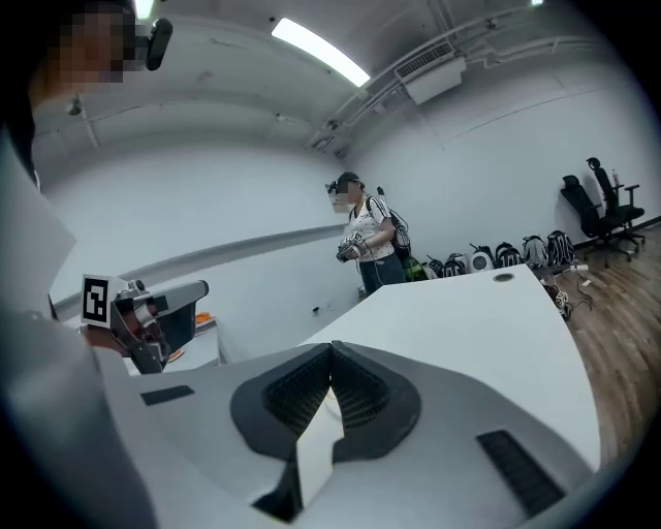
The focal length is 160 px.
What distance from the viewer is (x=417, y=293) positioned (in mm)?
538

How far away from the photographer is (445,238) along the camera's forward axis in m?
2.107

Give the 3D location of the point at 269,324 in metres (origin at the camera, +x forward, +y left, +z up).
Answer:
(1.596, 0.679, -0.664)

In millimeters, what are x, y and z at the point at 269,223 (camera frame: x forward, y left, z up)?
(1709, 713, 478)

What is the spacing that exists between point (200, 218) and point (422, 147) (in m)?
3.133

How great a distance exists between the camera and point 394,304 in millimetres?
543

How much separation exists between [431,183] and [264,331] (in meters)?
3.059

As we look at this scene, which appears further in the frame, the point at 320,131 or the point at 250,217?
the point at 320,131

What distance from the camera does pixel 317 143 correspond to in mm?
2297

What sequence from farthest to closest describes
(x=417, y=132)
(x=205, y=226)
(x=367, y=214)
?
(x=417, y=132), (x=205, y=226), (x=367, y=214)

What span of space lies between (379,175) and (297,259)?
2.100m

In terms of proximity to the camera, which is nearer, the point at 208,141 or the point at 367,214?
the point at 367,214

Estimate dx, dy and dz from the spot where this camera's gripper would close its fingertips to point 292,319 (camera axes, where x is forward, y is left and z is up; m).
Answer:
(1.676, 0.445, -0.605)

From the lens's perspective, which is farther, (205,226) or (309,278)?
(309,278)

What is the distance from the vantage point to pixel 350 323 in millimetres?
523

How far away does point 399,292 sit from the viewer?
2.037ft

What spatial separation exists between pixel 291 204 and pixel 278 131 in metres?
1.229

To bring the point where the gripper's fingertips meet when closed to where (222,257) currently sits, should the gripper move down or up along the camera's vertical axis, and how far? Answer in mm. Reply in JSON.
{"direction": "up", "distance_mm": 126}

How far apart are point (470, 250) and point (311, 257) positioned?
2389 mm

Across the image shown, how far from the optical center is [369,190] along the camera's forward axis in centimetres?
274.7

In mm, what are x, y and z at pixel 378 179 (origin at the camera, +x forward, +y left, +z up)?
(2562, -870, 1556)

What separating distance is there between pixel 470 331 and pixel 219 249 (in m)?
1.876

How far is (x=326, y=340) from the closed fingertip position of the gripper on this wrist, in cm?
40.7

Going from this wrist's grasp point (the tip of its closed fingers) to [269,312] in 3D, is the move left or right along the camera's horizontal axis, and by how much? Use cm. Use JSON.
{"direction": "left", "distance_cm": 67.4}

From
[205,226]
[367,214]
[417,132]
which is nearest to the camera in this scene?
[367,214]

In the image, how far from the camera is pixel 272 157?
185.1cm

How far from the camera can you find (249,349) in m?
1.404
